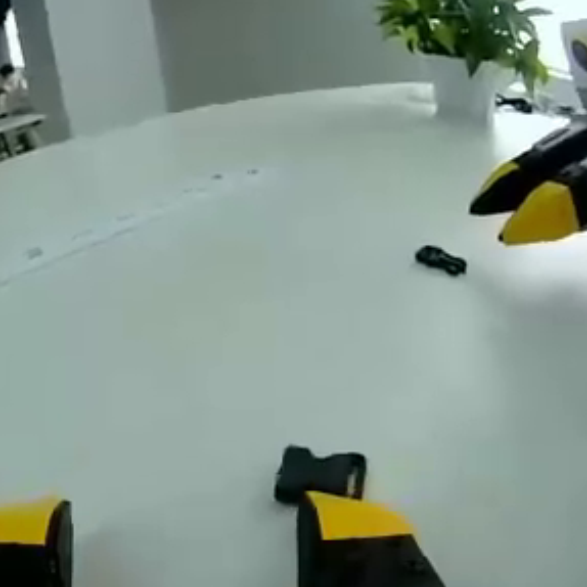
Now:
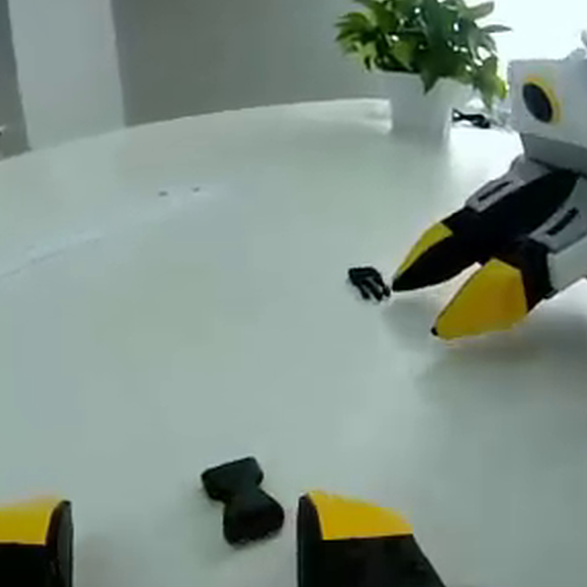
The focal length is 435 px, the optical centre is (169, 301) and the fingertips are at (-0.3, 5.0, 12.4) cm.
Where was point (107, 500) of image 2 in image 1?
[139, 493]
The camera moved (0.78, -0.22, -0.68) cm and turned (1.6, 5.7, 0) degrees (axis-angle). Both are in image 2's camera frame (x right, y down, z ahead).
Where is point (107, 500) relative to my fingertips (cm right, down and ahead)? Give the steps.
In image 1: (139, 493)
Lens distortion: too large to triangulate
Depth ≈ 14.1 cm
Right of the camera ≈ -2.2 cm
Down from the camera ≈ 7.0 cm
From the fingertips = (right, down, depth) - fingertips = (-2.2, 7.0, 14.1) - (-0.3, 5.0, 12.4) = (-1.9, 2.0, 1.7) cm
Is that point where the fingertips would close? no
